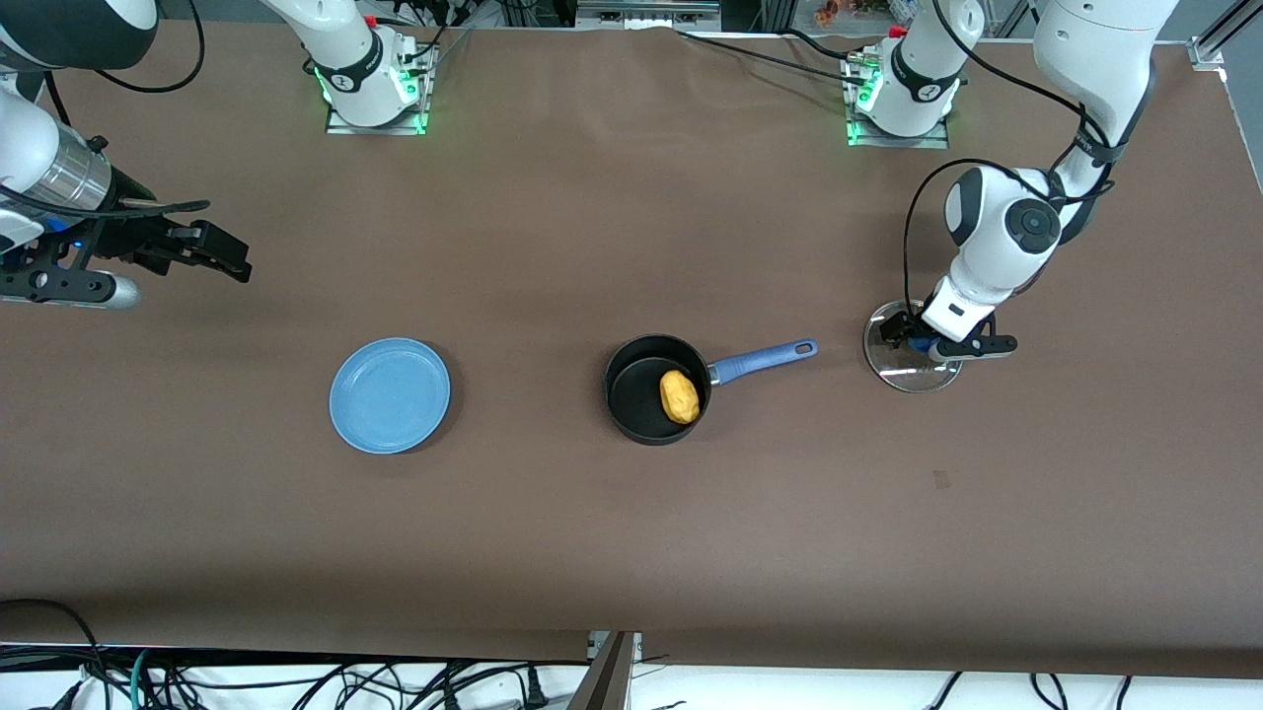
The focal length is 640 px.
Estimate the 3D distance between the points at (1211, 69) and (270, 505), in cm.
196.8
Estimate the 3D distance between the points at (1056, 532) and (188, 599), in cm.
134.9
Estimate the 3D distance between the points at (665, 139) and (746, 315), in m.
0.385
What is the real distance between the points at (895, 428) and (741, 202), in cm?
48.8
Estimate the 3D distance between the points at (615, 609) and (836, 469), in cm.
41.5
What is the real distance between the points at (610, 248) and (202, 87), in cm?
89.6
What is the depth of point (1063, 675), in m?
0.951
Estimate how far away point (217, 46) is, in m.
1.323
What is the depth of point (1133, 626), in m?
0.972
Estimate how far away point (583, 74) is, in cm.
128.4
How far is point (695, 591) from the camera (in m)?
0.988
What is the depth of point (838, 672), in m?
0.952
